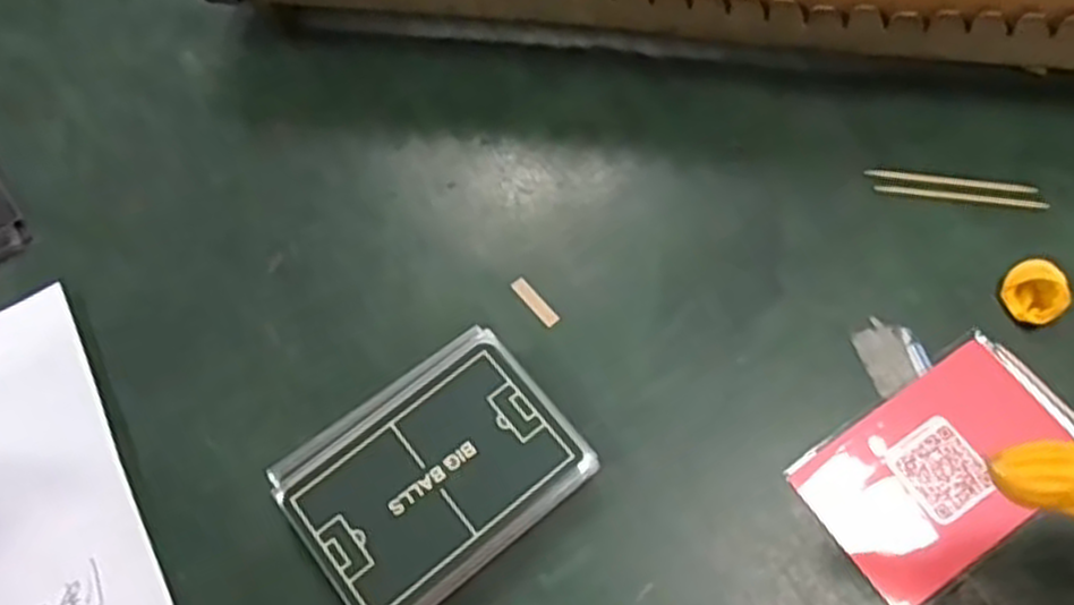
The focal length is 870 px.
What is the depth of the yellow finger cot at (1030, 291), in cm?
30.4
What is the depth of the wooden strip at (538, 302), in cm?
32.1
